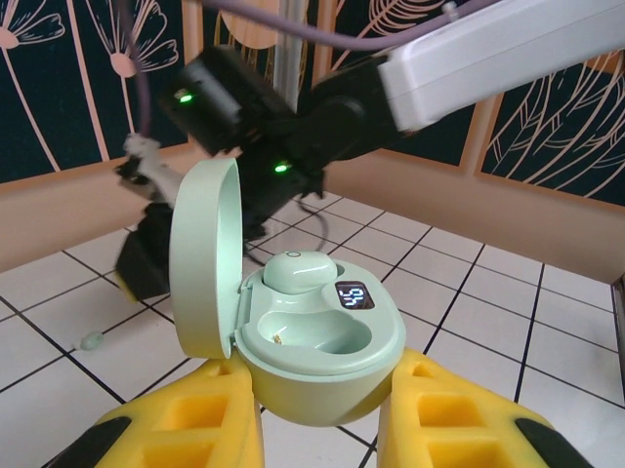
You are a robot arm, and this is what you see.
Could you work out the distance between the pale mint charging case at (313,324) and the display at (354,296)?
1.4 cm.

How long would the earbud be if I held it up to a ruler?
2.1 cm.

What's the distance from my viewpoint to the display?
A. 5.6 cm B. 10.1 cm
B. 10.1 cm

